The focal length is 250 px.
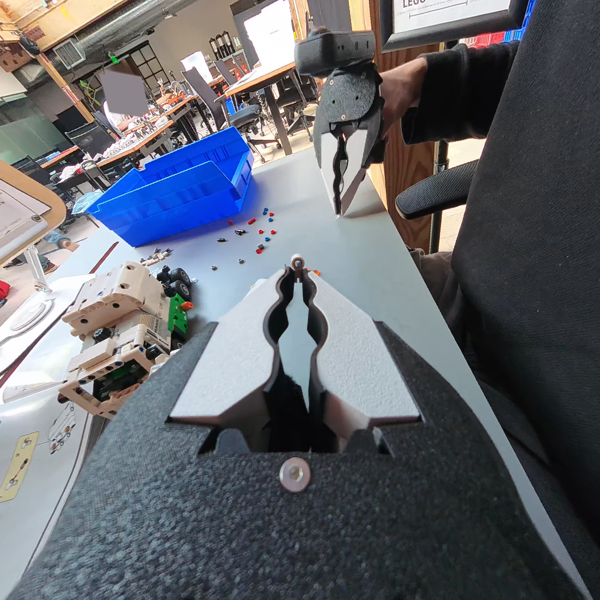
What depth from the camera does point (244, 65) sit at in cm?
499.5

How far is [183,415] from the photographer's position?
0.211 ft

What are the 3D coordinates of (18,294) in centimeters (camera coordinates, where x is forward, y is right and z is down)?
(285.2, -319.1, -6.2)

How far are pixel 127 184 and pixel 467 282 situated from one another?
705mm

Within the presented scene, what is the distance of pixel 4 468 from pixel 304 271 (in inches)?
14.31

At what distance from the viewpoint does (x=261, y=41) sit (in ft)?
10.001

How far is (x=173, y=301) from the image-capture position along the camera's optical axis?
0.972 feet

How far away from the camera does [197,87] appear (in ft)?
8.698

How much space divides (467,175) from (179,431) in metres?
0.498

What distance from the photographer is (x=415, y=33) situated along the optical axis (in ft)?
1.562

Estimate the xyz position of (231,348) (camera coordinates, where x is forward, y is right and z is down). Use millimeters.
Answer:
(84, -23, 16)

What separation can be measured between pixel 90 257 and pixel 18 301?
3.274 metres

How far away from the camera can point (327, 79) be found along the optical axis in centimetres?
30.5

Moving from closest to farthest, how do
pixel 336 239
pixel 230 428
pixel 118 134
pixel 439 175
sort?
pixel 230 428, pixel 336 239, pixel 439 175, pixel 118 134

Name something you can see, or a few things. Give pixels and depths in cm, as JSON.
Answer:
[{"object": "blue bin", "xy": [182, 194], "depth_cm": 45.5}, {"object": "instruction sheet", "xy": [29, 454], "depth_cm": 24.9}, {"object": "grey table", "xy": [357, 259], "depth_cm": 29.6}]

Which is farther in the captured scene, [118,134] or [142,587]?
[118,134]

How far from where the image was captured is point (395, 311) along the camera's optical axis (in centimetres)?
23.3

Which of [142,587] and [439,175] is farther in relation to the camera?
[439,175]
